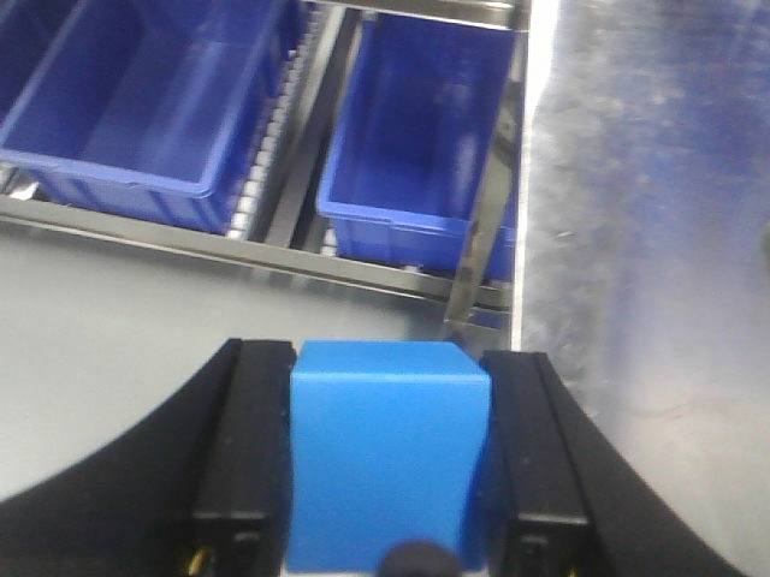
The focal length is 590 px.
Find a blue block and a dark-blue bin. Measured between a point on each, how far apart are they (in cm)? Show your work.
Blue block: at (391, 415), depth ≈ 10.3 cm
Dark-blue bin: at (137, 119), depth ≈ 103.0 cm
Gap in the image plane ≈ 48.9 cm
Depth gap = 103.0 - 10.3 = 92.7 cm
Distance = √(gap in the image plane² + depth gap²) = √(48.9² + 92.7²) = 104.8 cm
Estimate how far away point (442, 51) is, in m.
1.080
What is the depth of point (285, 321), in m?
1.070
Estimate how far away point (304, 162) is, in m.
1.024
